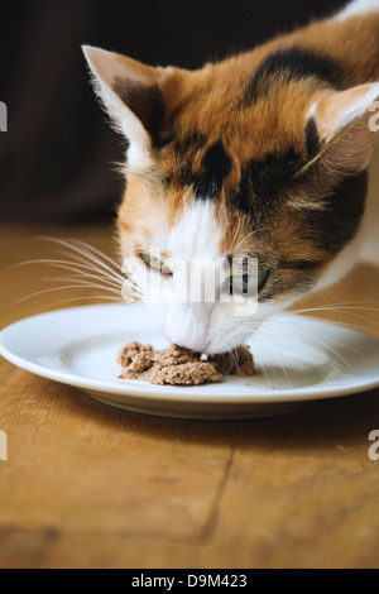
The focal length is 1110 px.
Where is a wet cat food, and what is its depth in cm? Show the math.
Location: (181, 365)
Edges: (118, 362), (253, 367)
Apparent span = √((253 - 118)² + (367 - 362)²) = 135 px
Actual span ≈ 6.2 cm
Distance from the camera = focal length × actual span / apparent span = 1110 × 6.2 / 135 = 51.0 cm
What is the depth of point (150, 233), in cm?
52.0
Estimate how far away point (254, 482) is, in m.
0.446
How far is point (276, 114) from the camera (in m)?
0.524
